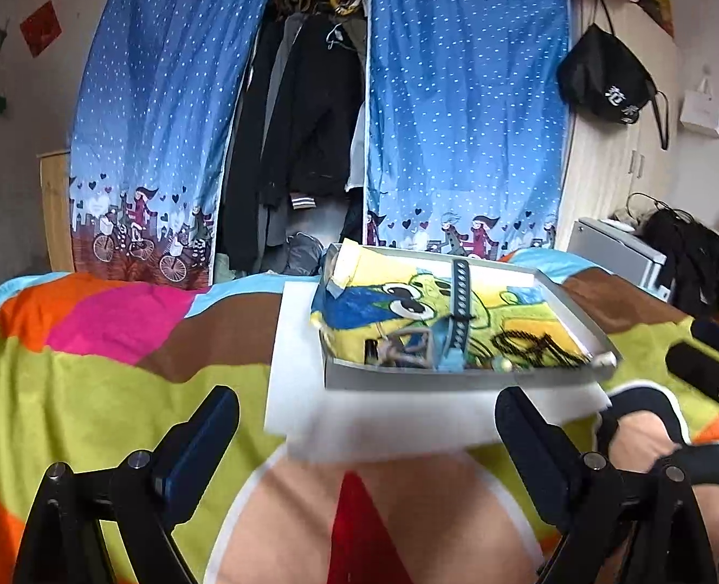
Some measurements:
From the viewpoint of this photo, point x=102, y=351 is 29.0 centimeters away.
From the viewpoint of this photo, point x=208, y=220 is 89.5 centimeters away.
From the viewpoint of this photo, point x=379, y=536 is 19.4 centimeters away.
From the viewpoint of this photo, point x=564, y=346 is 36.8 centimeters away.
